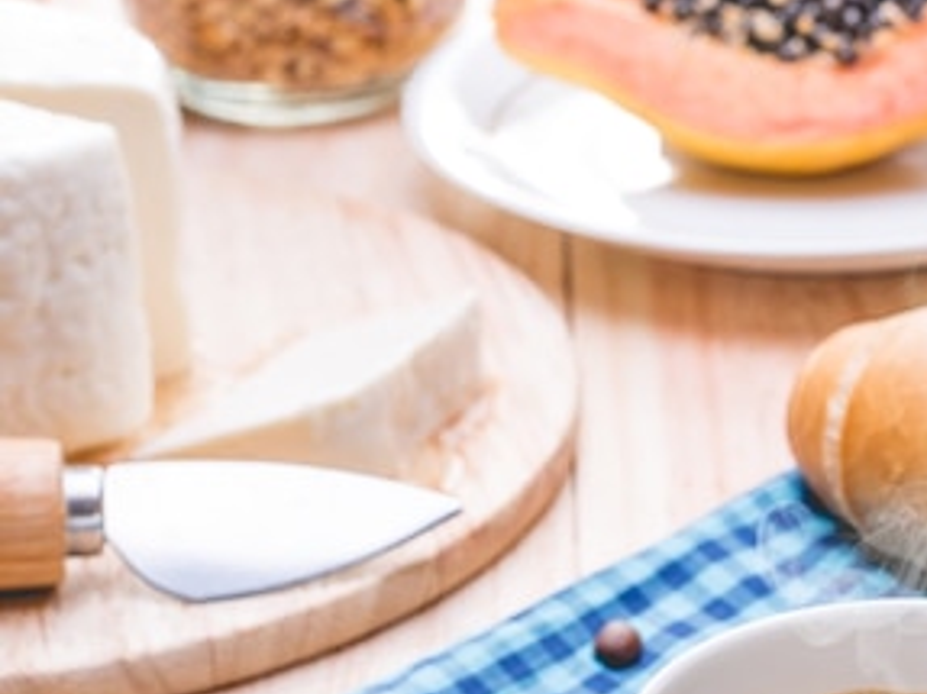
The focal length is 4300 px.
Where along the depth axis is the white cheese wedge at (347, 392), counting from the camera? (in inches)
34.0 inches

